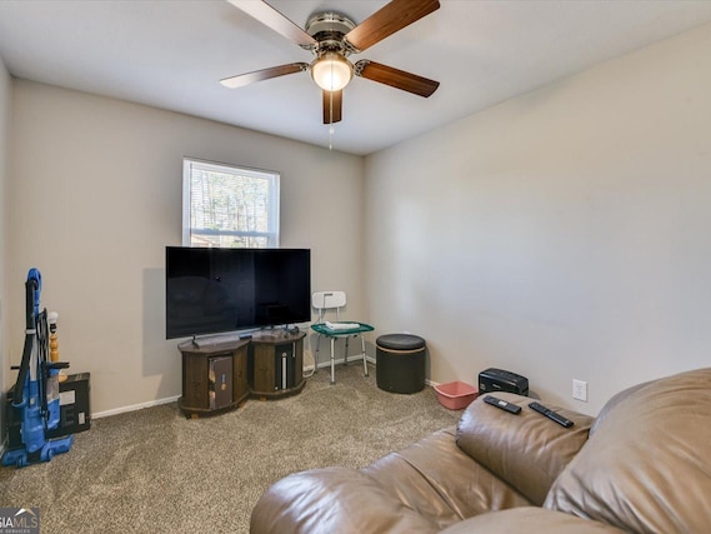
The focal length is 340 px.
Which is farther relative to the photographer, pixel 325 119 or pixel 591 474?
pixel 325 119

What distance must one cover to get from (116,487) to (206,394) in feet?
2.86

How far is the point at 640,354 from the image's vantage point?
210 centimetres

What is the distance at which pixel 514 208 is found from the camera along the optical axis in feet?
9.05

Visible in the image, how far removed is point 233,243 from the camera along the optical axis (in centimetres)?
343

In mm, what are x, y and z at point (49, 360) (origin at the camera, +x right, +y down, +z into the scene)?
(-2141, 656, 2405)

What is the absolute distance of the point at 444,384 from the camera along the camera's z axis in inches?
129

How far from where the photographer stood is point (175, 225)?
3.10 metres

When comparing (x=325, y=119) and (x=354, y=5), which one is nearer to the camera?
(x=354, y=5)

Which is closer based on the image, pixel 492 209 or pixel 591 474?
pixel 591 474

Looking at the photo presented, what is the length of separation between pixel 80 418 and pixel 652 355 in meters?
3.91

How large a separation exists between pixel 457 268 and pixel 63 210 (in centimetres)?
331

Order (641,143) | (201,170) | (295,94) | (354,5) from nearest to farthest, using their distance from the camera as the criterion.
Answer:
1. (354,5)
2. (641,143)
3. (295,94)
4. (201,170)

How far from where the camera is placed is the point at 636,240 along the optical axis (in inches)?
82.8

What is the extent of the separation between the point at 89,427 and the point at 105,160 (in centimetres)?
208

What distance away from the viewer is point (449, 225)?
3284 mm

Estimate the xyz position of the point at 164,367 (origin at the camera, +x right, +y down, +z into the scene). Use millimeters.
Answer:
(-1707, 894, 3059)

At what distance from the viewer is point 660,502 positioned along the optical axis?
0.53 m

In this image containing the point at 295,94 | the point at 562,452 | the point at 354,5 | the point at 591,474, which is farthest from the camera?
the point at 295,94

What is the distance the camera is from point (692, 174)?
189 centimetres

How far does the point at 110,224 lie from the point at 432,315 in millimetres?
3001

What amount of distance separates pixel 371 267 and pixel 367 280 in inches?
7.5

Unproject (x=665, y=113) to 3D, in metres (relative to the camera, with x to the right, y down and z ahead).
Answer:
(1.84, -0.91, 1.98)
